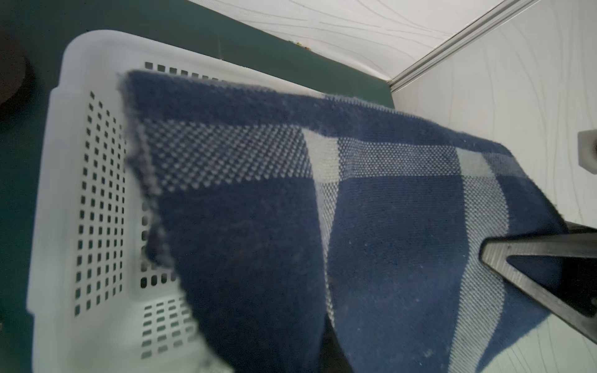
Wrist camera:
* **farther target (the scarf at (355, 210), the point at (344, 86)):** The point at (344, 86).
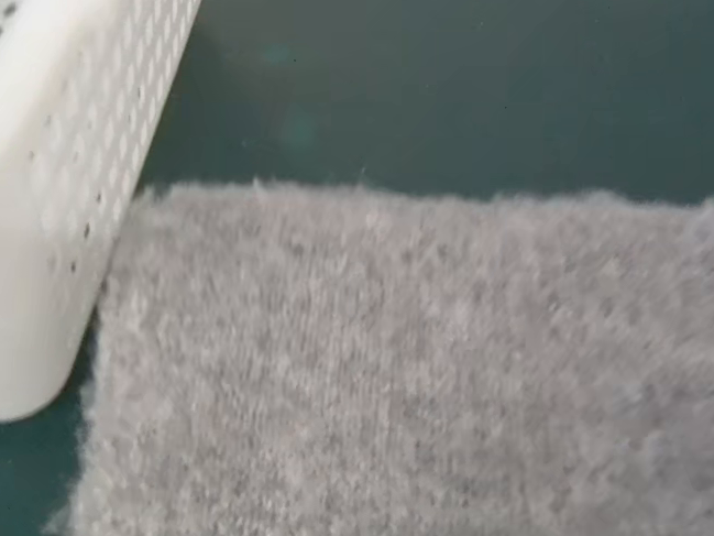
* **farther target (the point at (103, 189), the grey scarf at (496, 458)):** The point at (103, 189).
